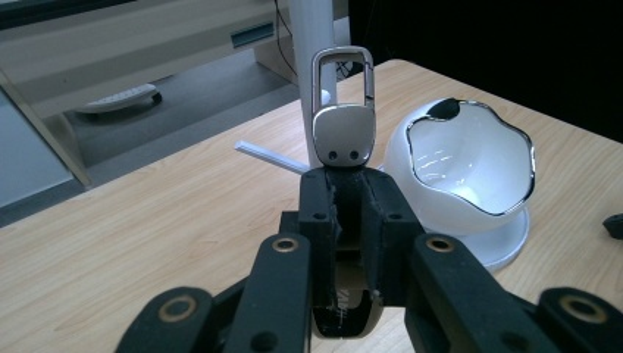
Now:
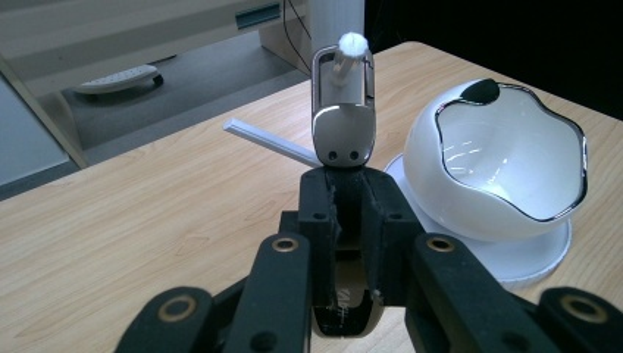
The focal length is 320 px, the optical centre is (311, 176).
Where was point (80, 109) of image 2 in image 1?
[81, 128]
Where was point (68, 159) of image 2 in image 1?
[72, 177]
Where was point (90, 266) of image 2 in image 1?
[114, 270]
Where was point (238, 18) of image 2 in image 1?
[234, 37]
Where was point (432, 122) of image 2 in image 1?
[404, 136]
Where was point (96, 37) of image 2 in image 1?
[99, 60]
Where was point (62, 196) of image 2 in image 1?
[84, 209]
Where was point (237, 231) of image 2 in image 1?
[242, 235]
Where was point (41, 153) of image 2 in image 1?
[46, 172]
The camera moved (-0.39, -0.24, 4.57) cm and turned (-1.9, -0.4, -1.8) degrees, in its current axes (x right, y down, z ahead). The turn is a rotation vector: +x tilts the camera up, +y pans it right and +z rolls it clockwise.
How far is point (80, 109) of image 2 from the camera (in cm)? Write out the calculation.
Match in image 1: (81, 128)
Lens distortion: small
Corrected for the turn = (81, 128) rotated by (1.9, 0.4, 1.8) degrees = (85, 110)
Shift in x = 85 − 80 = 5 px, too small to triangulate
Depth ≈ 165.0 cm
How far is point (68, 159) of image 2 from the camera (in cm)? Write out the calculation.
Match in image 1: (72, 177)
Lens distortion: small
Corrected for the turn = (72, 177) rotated by (1.9, 0.4, 1.8) degrees = (76, 159)
Shift in x = 76 − 68 = 8 px, too small to triangulate
Depth ≈ 126.9 cm
